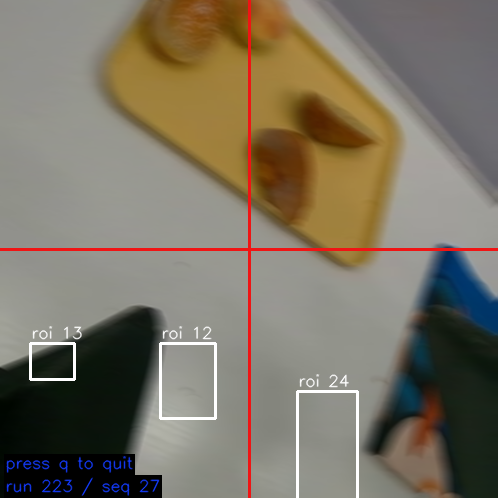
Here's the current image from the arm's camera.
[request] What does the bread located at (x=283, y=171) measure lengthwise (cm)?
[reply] 8.7
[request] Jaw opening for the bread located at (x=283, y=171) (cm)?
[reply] 5.3
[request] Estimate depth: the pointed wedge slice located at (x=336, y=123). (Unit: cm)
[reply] 47.8
